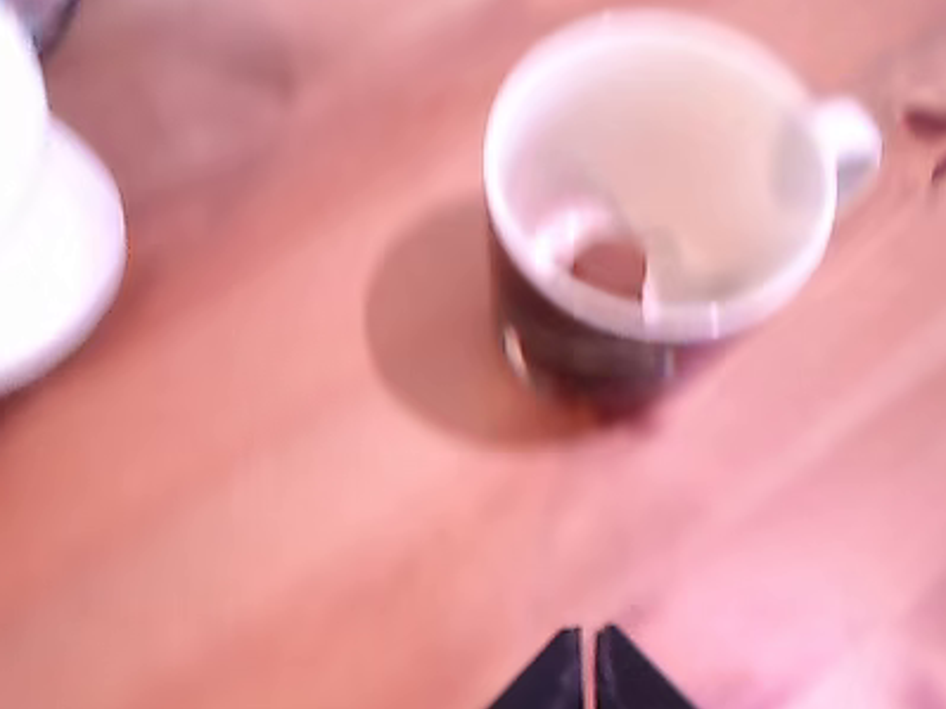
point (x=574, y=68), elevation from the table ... 7.3 cm
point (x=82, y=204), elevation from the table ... 2.9 cm
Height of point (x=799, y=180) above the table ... 7.2 cm
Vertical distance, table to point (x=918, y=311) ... 0.0 cm
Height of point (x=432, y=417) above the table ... 0.0 cm
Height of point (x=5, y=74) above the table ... 8.4 cm
